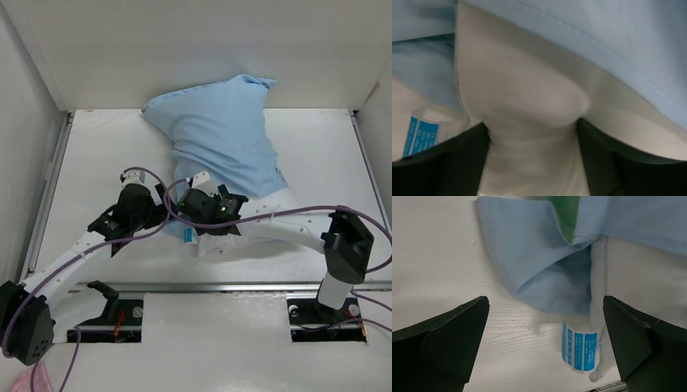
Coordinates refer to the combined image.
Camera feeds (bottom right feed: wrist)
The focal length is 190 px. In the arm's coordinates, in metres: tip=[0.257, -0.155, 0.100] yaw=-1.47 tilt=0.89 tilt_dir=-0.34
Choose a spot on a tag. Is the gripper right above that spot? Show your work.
Tag: pixel (580, 346)
Where the gripper would land: (517, 287)
Offset right in the image ≈ 0.062 m
Offset up in the image ≈ -0.068 m
Image right, in the arm's axes = (cos(yaw), sin(yaw)) = (cos(-1.47), sin(-1.47)) = (0.101, -0.995)
Image up, in the arm's axes = (-sin(yaw), cos(yaw)) = (0.995, 0.101)
Move = offset right · image right + offset up · image up = 0.062 · (0.101, -0.995) + (-0.068) · (0.995, 0.101) = (-0.061, -0.069) m
New position = tip + move = (0.257, -0.155) + (-0.061, -0.069) = (0.196, -0.224) m
Length of the move = √((-0.061)² + (-0.069)²) = 0.092 m
Lined up (within 0.02 m)? 0.092 ≥ 0.02, so no
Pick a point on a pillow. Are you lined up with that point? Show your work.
Pillow: pixel (649, 286)
Where the gripper would land: (517, 287)
Offset right in the image ≈ 0.108 m
Offset up in the image ≈ 0.004 m
Image right, in the arm's axes = (cos(yaw), sin(yaw)) = (cos(-1.47), sin(-1.47)) = (0.101, -0.995)
Image up, in the arm's axes = (-sin(yaw), cos(yaw)) = (0.995, 0.101)
Move = offset right · image right + offset up · image up = 0.108 · (0.101, -0.995) + 0.004 · (0.995, 0.101) = (0.015, -0.107) m
New position = tip + move = (0.257, -0.155) + (0.015, -0.107) = (0.272, -0.262) m
Length of the move = √(0.015² + (-0.107)²) = 0.108 m
Lined up (within 0.02 m)? 0.108 ≥ 0.02, so no
